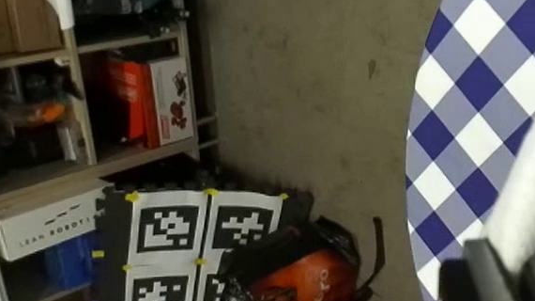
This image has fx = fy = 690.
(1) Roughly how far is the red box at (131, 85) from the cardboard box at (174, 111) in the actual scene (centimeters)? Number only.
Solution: 15.5
